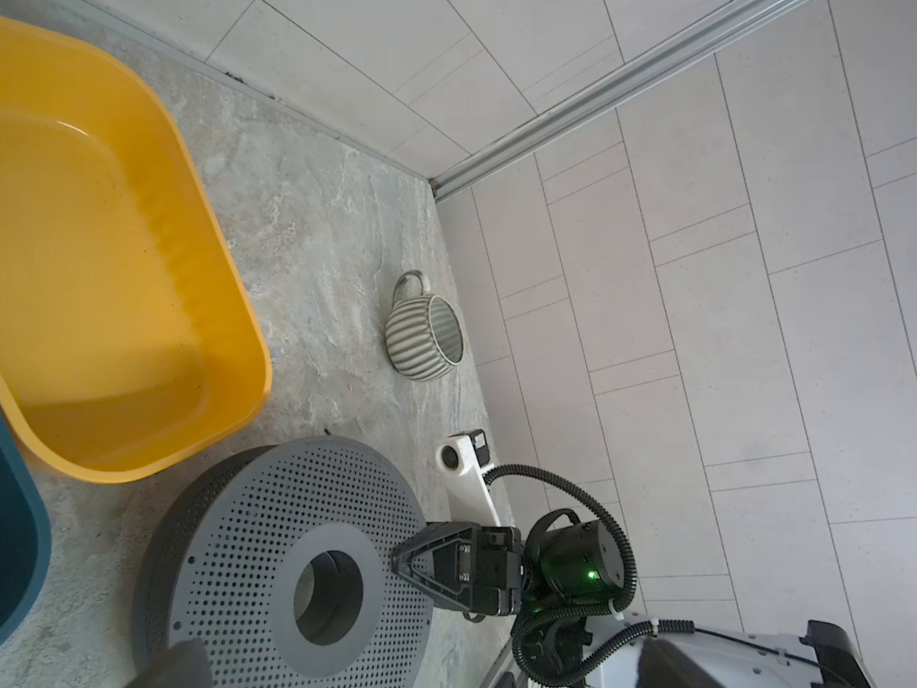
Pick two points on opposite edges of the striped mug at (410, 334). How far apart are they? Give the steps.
Physical span ≈ 10.5 cm
Edges: (387, 352), (449, 305)
Span in the image = √((449 - 387)² + (352 - 305)²) = 78 px
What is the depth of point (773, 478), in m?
0.678
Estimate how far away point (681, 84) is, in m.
0.665
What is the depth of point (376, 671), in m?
0.321
